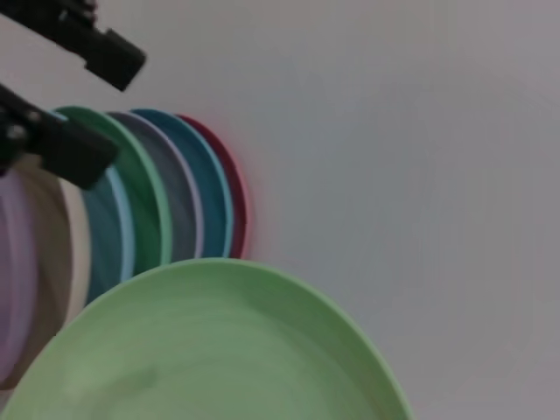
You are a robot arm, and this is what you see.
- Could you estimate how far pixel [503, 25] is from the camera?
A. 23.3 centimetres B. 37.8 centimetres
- B.
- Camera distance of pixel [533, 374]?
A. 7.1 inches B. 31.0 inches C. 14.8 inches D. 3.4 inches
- C.
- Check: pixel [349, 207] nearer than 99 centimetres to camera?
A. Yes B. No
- A.
